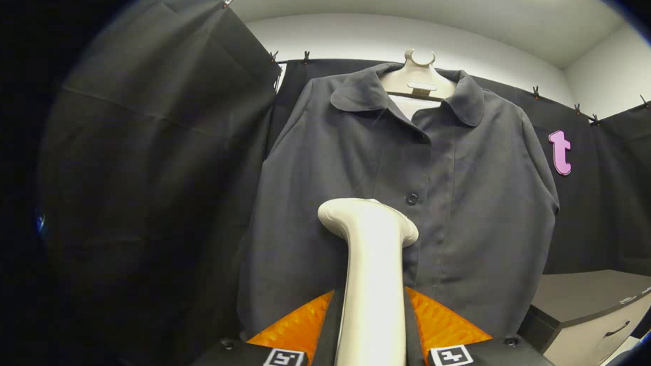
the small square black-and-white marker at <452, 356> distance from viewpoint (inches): 1.9
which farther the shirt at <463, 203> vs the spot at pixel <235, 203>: spot at pixel <235, 203>
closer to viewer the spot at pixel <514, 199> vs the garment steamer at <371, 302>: garment steamer at <371, 302>
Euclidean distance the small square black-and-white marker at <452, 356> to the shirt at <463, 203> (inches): 10.0
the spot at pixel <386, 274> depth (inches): 4.4
